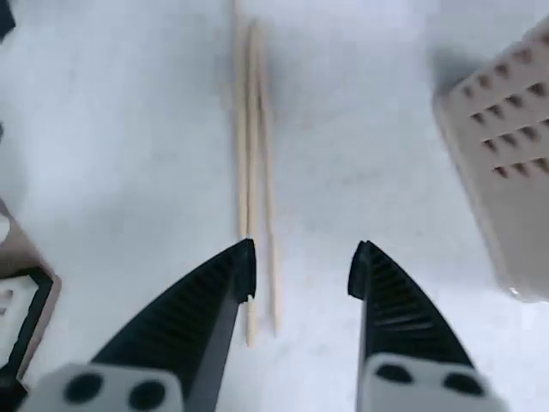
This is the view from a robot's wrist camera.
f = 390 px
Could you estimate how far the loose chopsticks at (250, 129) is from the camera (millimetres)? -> Approx. 244 mm
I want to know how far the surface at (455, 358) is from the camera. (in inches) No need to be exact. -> Approx. 3 in
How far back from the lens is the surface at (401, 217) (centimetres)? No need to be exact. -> Approx. 25 cm
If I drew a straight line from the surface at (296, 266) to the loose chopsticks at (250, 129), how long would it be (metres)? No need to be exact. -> Approx. 0.09 m
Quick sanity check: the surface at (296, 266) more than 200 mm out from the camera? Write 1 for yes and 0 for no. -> 1
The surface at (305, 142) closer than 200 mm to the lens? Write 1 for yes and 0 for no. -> 0
